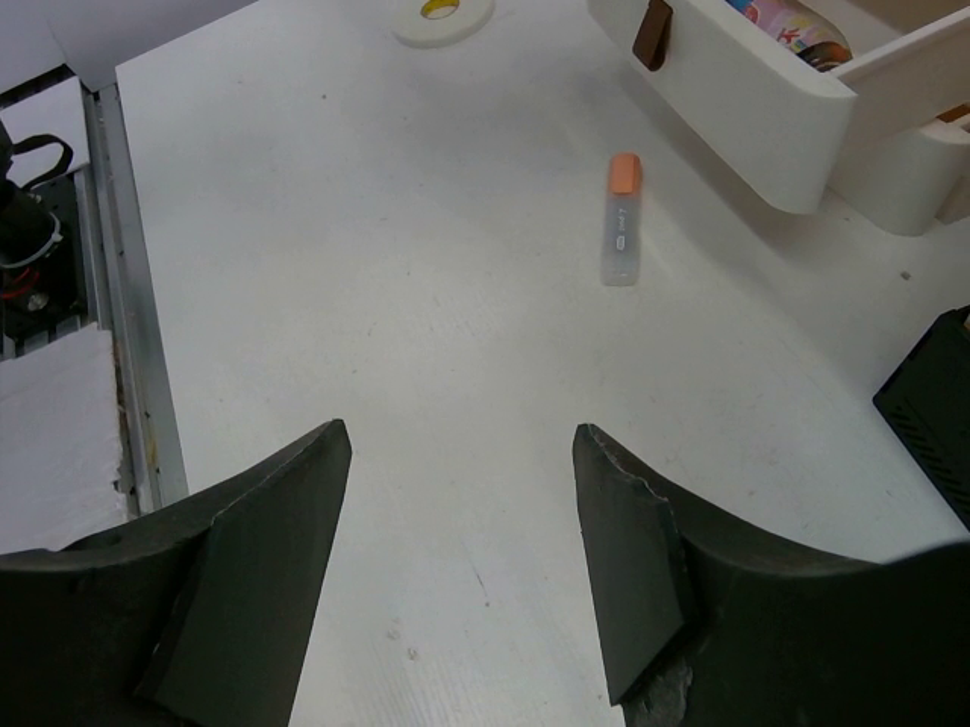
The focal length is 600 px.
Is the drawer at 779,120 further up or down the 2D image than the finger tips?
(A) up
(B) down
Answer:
A
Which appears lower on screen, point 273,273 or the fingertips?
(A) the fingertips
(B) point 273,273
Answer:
A
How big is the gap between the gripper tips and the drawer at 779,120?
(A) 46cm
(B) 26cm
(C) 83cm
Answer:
B
